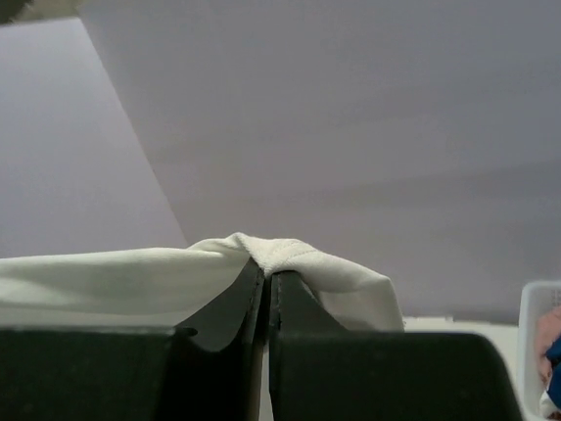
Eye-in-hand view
Of the two, the spot at pixel column 224, row 134 and the spot at pixel column 462, row 227, the one nearest the camera is the spot at pixel column 462, row 227.
Measured from the camera, the spot at pixel column 373, row 39 is 72.7 cm away.
The spot at pixel column 373, row 39 lies at a distance from the spot at pixel column 552, row 302 of about 64.2 cm.
The segment joining the spot at pixel column 131, row 47 and the spot at pixel column 439, row 105 has a length of 76.9 cm.
The camera is separated from the spot at pixel column 131, row 47 by 99.6 cm.
